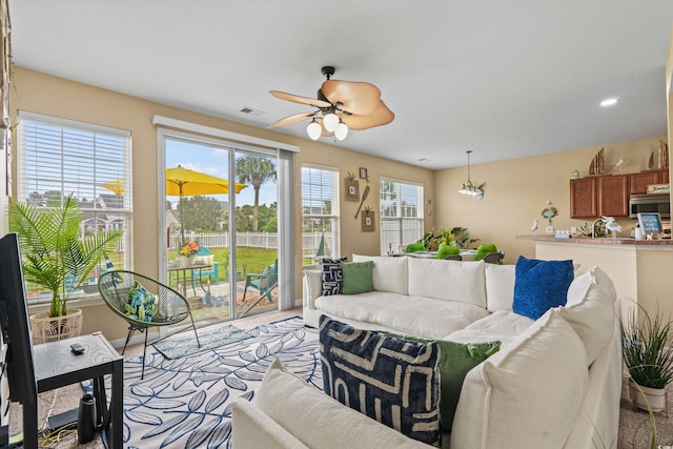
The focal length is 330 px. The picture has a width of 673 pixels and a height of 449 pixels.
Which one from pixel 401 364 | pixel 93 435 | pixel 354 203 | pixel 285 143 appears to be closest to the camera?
pixel 401 364

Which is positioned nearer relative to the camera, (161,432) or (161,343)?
(161,432)

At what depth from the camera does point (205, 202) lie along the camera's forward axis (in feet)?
13.6

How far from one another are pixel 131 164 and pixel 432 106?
3.39 meters

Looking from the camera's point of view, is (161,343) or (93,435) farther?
(161,343)

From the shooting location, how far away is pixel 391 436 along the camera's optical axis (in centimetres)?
78

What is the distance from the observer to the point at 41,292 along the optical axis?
9.86 ft

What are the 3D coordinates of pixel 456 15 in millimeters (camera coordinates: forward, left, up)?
(2207, -804, 1397)

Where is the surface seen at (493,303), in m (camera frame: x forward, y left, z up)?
(3.00, -1.42, -0.71)

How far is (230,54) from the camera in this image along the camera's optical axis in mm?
2676

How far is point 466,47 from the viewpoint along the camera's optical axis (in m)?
2.60

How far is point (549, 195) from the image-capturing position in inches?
254

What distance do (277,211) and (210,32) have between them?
2.73 meters

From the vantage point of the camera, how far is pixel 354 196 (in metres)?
6.02

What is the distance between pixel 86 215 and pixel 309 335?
2569 millimetres

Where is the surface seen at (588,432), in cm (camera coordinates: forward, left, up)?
(92, -70, -58)

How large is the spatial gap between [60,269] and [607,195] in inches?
296

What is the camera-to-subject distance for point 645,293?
323 centimetres

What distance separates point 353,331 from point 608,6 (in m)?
2.65

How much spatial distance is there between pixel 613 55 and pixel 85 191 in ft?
16.0

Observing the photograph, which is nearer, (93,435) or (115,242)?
(93,435)

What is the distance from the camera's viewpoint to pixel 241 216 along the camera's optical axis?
175 inches

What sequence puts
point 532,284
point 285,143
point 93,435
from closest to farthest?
point 93,435 < point 532,284 < point 285,143
